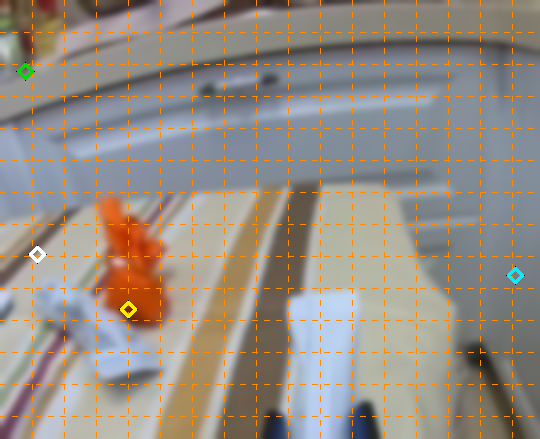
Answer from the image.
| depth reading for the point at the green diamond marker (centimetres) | 92.1 |
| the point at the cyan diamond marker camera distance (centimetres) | 71.6 |
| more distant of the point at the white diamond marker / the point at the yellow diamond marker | point at the white diamond marker |
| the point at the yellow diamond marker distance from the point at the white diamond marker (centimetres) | 22.1 |
